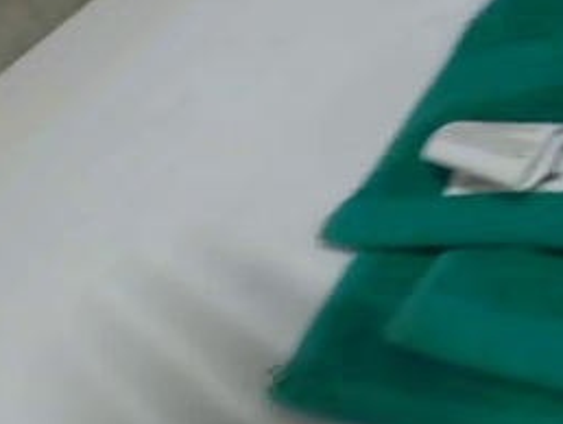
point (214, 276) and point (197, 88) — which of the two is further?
point (197, 88)

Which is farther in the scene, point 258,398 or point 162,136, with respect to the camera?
point 162,136

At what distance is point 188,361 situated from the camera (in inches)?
12.99

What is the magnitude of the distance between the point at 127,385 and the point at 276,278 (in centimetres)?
7.1

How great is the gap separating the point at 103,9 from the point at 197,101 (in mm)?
242

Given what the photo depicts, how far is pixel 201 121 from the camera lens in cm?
45.2

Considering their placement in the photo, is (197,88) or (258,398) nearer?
(258,398)

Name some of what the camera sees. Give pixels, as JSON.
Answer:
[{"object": "tag", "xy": [507, 156]}]

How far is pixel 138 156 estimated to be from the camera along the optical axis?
45.2cm

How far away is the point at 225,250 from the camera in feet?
1.213

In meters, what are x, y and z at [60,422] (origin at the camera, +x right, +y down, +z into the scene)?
(-0.085, 0.080, 0.331)

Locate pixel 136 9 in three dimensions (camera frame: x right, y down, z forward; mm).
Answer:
(-108, -150, 619)

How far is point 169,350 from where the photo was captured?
33.8 centimetres

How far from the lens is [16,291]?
40.6 cm

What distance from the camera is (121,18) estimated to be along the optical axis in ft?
2.058

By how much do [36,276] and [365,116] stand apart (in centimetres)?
17.5

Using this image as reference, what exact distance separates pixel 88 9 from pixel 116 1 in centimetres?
4.0

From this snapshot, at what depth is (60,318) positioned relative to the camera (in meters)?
0.378
